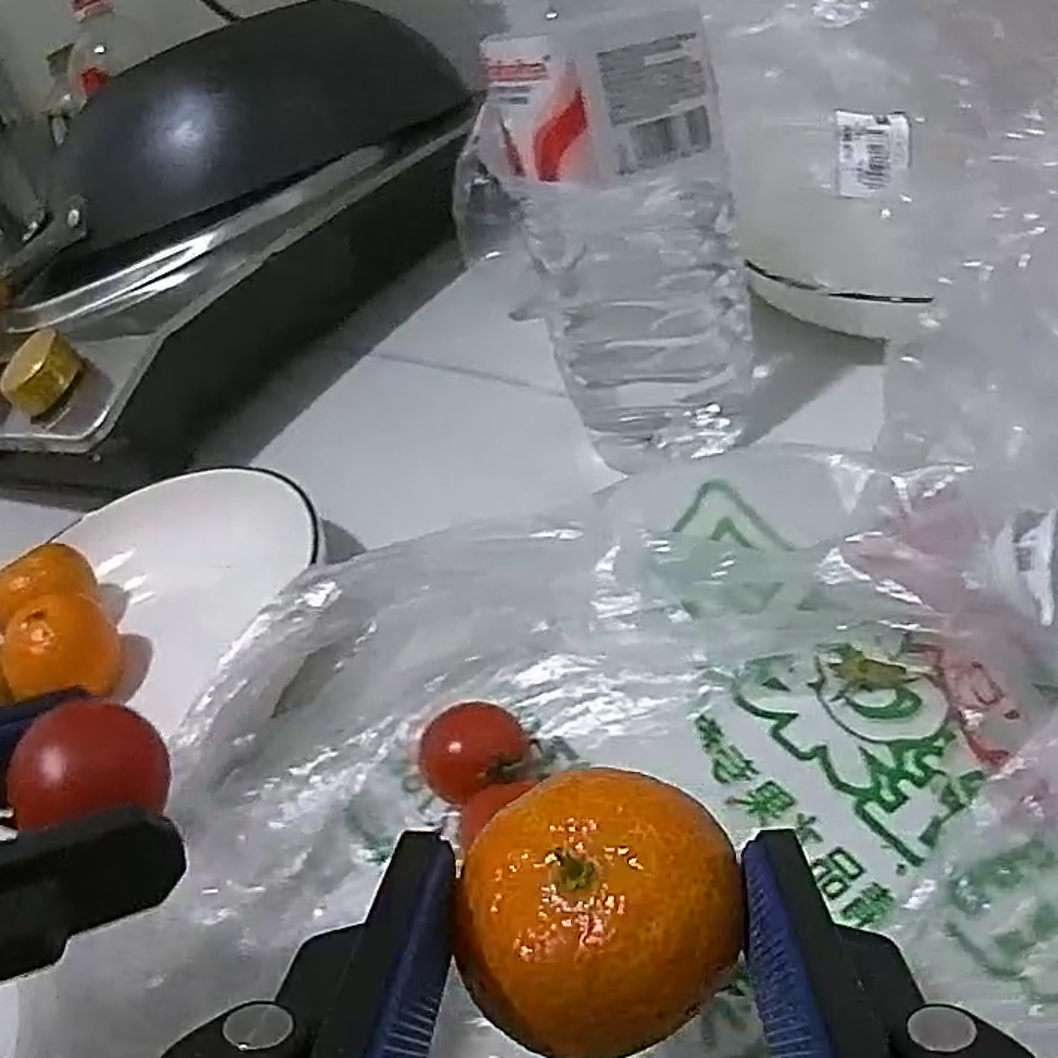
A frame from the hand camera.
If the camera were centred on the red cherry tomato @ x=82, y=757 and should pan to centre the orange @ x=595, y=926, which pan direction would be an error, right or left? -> left
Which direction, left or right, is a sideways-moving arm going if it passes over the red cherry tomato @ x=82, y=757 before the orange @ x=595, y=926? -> right
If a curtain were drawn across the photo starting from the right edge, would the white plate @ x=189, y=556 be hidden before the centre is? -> no
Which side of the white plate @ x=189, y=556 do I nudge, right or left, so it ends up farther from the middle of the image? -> right
